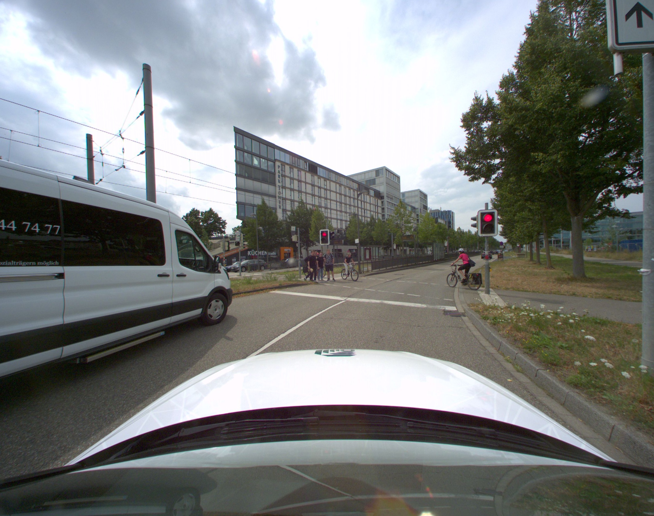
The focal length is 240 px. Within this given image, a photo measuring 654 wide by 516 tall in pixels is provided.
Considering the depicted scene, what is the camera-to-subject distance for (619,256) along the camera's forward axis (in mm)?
31536

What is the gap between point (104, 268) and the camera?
122 inches

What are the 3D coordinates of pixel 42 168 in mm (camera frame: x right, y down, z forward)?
(-3007, -904, 2548)

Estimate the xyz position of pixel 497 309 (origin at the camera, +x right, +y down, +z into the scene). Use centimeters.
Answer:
(417, 131, 613)

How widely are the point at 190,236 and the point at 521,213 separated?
28524 mm

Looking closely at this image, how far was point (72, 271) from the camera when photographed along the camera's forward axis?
2753 millimetres

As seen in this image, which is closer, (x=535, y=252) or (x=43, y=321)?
(x=43, y=321)

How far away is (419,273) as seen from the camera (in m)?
18.9

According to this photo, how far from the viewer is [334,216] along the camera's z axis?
260ft

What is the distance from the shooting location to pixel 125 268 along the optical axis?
3366mm

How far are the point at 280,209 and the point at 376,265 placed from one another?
4510 centimetres

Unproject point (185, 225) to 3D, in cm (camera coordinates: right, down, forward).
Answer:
(-277, -58, 463)

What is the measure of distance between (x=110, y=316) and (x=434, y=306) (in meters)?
7.18

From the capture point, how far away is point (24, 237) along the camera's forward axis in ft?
7.72

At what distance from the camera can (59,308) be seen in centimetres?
265

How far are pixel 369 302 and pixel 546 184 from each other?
40.5ft

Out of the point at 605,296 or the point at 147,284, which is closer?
the point at 147,284

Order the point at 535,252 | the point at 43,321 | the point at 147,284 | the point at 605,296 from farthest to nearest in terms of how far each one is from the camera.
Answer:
the point at 535,252 > the point at 605,296 > the point at 147,284 > the point at 43,321

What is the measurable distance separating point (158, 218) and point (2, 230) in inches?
71.6

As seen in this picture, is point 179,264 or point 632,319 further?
point 632,319

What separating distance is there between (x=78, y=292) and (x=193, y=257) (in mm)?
2256

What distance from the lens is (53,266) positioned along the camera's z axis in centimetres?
260

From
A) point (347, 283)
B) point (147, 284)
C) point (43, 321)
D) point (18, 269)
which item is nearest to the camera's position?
point (18, 269)
